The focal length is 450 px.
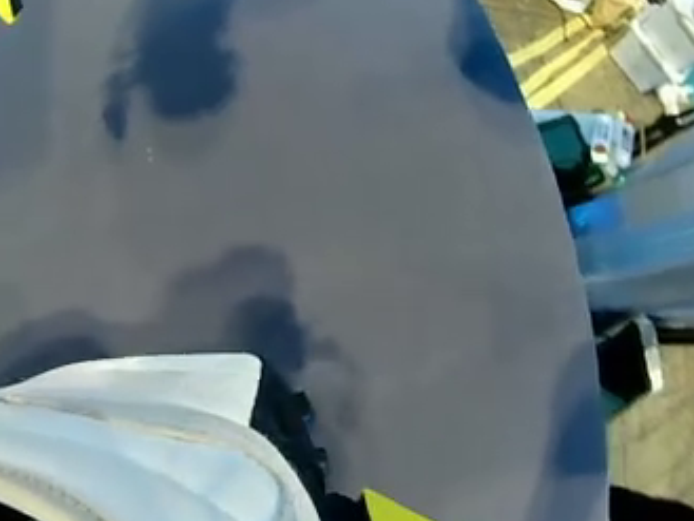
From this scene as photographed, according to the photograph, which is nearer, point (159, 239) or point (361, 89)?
point (159, 239)

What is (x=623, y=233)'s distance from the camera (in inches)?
26.46

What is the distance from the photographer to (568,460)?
406mm

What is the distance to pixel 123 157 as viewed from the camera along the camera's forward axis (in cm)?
36.9

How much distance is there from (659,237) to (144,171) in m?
0.709

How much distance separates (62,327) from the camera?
0.332 metres

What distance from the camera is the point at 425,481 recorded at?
0.373 metres

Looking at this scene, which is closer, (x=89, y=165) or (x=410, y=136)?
(x=89, y=165)

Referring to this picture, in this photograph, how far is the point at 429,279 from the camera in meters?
0.405

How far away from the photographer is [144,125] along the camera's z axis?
0.377 metres

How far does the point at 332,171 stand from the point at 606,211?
2.007 ft

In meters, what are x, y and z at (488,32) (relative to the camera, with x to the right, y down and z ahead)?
(0.172, -0.281, 0.474)

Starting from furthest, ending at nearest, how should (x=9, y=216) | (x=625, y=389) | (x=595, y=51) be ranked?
(x=595, y=51), (x=625, y=389), (x=9, y=216)

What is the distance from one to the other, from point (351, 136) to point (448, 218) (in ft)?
0.393

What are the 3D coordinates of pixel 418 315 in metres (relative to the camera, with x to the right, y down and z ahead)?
(0.065, 0.049, 0.397)

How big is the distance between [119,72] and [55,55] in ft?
0.297

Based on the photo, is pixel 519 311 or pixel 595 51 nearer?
pixel 519 311

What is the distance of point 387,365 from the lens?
38.4 cm

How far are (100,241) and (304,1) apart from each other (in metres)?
0.330

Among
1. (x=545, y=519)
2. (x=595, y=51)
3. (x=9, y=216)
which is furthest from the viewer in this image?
(x=595, y=51)

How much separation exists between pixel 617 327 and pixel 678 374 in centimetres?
84.4

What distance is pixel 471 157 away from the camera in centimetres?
43.6

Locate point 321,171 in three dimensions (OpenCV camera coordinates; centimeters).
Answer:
(-2.2, -8.1, 40.2)
